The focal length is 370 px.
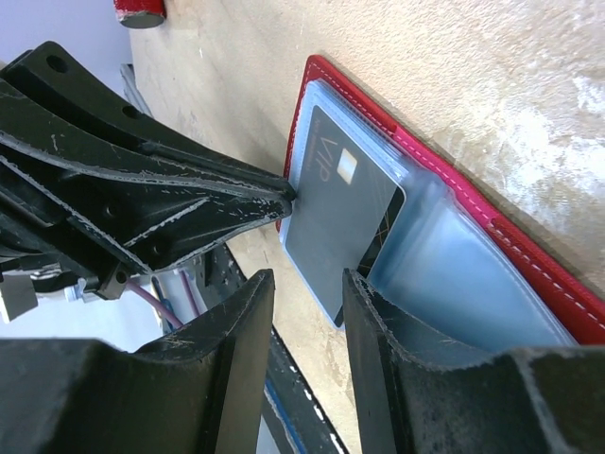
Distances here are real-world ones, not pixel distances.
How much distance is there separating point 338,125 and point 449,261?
6.1 centimetres

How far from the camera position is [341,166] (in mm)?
137

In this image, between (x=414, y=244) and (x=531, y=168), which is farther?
(x=414, y=244)

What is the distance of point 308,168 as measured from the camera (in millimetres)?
157

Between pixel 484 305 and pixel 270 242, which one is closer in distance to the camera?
pixel 484 305

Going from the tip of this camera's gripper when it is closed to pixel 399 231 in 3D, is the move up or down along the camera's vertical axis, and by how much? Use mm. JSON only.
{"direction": "up", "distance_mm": 18}

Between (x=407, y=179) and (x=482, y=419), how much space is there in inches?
3.24

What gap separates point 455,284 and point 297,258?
0.10 m

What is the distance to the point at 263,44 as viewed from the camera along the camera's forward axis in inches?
7.50

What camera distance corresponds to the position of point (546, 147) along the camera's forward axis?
0.287 feet

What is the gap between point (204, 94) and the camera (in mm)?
286

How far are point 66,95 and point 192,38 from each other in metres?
0.16

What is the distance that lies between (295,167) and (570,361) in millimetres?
143

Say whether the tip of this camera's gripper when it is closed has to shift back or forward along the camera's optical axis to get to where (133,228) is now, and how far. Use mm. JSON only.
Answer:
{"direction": "forward", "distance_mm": 25}

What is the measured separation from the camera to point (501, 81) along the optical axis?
0.09 meters

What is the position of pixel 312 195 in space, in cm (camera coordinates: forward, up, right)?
(16.0, 1.6, 0.1)

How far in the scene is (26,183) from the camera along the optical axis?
14.6 centimetres

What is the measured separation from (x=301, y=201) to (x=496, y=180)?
8.9cm

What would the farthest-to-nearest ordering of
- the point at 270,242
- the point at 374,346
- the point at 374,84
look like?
1. the point at 270,242
2. the point at 374,84
3. the point at 374,346

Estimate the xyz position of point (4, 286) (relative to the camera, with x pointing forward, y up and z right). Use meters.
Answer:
(1.056, -0.153, -0.879)

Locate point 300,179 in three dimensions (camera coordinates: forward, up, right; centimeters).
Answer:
(16.6, 2.4, -0.4)

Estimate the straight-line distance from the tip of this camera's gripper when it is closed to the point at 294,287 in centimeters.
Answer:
8.1

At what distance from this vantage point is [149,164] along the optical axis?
0.15m

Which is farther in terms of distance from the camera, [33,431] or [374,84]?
[374,84]

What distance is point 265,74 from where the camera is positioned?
0.646 feet

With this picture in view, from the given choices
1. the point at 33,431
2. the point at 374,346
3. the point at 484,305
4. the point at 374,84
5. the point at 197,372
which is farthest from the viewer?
the point at 374,84

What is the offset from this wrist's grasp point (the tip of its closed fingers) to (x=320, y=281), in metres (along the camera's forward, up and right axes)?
(0.028, -0.005, 0.007)
